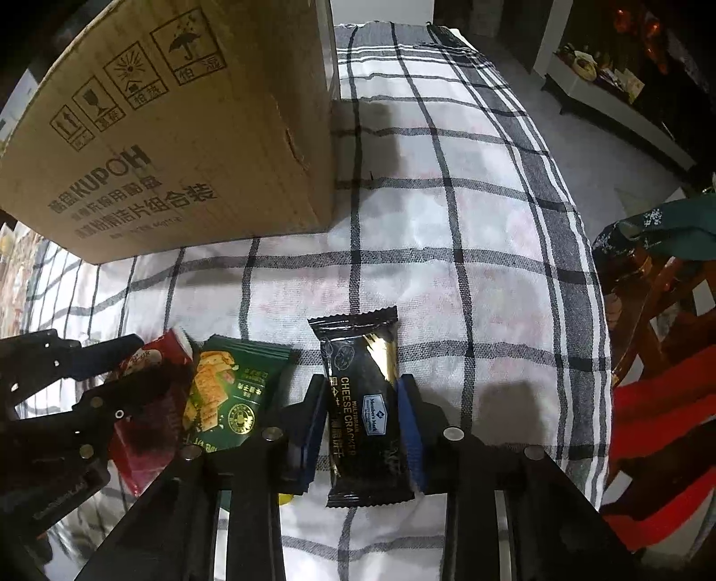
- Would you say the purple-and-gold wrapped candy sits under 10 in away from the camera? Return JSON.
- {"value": null}
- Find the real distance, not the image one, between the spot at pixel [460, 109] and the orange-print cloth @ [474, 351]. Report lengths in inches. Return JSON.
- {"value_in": null}
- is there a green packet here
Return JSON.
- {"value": true}
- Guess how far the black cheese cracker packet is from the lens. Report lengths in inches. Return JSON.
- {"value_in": 4.6}
